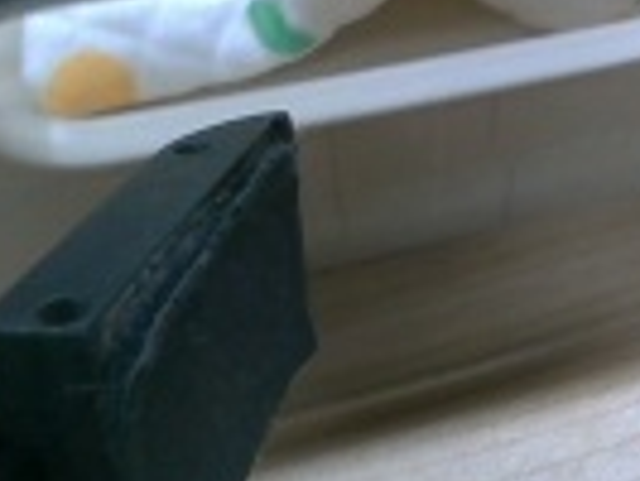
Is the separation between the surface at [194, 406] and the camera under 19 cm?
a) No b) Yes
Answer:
b)
